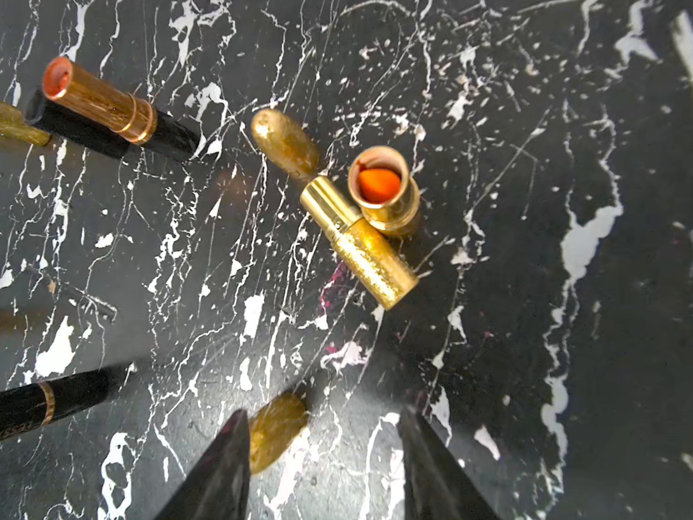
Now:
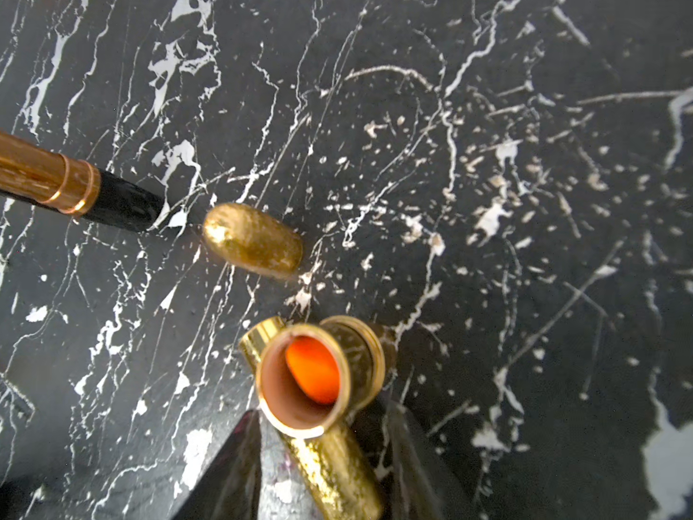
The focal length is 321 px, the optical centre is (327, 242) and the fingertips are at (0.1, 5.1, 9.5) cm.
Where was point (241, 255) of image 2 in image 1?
[278, 149]
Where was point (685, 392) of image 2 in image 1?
[587, 202]
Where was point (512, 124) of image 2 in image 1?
[471, 35]
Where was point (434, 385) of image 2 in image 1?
[423, 231]
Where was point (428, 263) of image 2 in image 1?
[414, 147]
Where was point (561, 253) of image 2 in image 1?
[507, 124]
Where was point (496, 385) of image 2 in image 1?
[466, 222]
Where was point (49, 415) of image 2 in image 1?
[130, 312]
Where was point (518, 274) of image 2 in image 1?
[478, 144]
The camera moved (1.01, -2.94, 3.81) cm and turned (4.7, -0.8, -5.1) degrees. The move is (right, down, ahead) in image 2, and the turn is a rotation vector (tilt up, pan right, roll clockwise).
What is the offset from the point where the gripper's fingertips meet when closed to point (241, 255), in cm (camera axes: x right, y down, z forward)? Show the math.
Same point in image 1: (278, 149)
Lens distortion: small, but non-square pixels can throw off triangulation
Depth by eye ≈ 9.2 cm
Right of the camera = (x − centre x) × depth / focal length = (241 − 327) × 9.2 / 321 = -2.5 cm
Down from the camera = (y − centre y) × depth / focal length = (255 − 242) × 9.2 / 321 = 0.4 cm
Offset = (right, down, depth) − fingertips = (-2.5, 0.4, 9.2) − (0.1, 5.1, 9.5) = (-2.6, -4.7, -0.3) cm
Would closing now pinch that exact spot? no
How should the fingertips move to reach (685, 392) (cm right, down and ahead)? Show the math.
Same point in image 1: (587, 202)
Lens distortion: small, but non-square pixels can throw off triangulation
Depth by eye ≈ 7.8 cm
Right of the camera ≈ 8.7 cm
Down from the camera ≈ 3.4 cm
Offset = (right, down, depth) − fingertips = (8.7, 3.4, 7.8) − (0.1, 5.1, 9.5) = (8.6, -1.7, -1.7) cm
Would closing now pinch that exact spot? no
